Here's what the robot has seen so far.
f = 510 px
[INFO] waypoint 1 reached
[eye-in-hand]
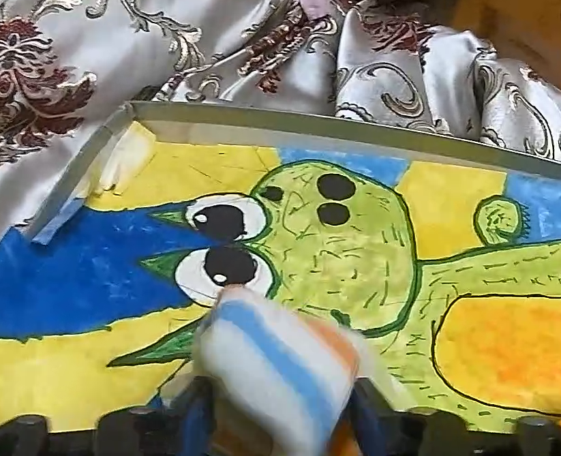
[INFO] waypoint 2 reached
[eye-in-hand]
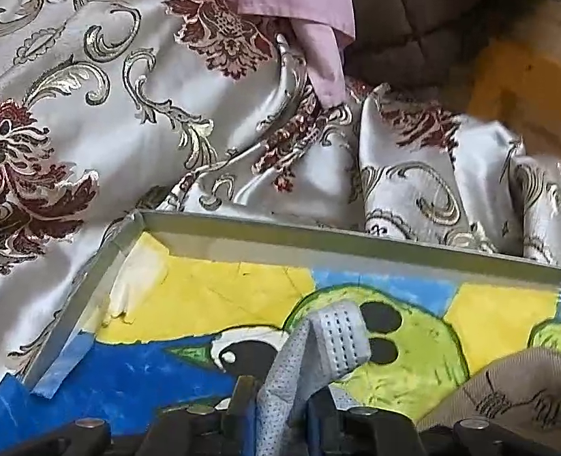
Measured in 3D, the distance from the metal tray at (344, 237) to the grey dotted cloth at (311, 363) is 18 centimeters.
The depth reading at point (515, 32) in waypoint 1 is 50 centimeters.
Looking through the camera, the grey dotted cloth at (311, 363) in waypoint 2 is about 13 centimeters away.
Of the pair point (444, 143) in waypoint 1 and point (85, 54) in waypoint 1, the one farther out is point (85, 54) in waypoint 1.
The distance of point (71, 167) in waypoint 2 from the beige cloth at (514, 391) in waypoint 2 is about 32 centimeters.
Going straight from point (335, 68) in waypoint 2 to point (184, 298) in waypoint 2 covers 35 centimeters.
